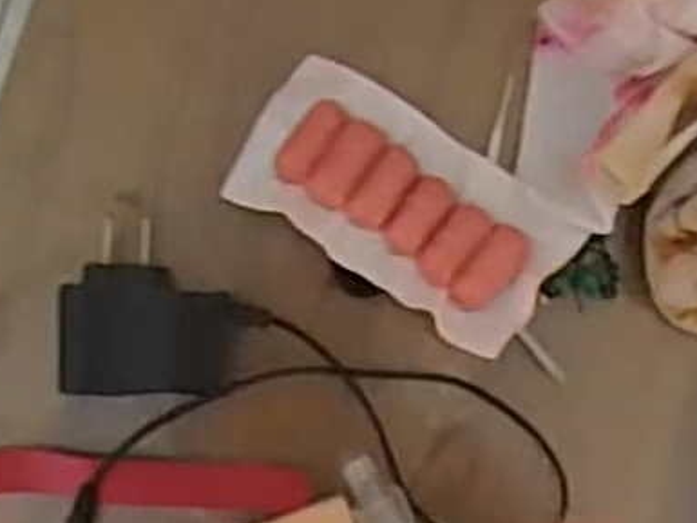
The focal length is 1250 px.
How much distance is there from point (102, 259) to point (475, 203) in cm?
13.2

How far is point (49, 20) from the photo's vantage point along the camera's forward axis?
0.457 meters

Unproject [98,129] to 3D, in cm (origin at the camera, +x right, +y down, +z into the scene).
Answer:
(-9.1, -4.8, 46.1)

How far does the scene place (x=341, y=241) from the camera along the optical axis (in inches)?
17.30

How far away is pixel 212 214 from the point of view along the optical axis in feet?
1.523

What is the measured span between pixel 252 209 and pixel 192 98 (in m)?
0.052

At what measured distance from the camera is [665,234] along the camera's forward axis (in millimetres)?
442

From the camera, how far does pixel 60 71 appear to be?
458mm

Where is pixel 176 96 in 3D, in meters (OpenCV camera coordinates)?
(-0.064, -0.061, 0.466)

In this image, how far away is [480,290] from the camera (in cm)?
44.3

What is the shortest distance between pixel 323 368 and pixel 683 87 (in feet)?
0.528

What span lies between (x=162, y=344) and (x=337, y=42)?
13.0 cm

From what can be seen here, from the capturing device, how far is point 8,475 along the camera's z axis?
0.446 m

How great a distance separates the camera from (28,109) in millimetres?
456

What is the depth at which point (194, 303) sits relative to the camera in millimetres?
439

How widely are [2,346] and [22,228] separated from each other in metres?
0.042

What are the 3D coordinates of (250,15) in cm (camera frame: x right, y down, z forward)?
(-3.7, -9.2, 46.8)

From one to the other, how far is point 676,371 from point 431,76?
14.4 cm
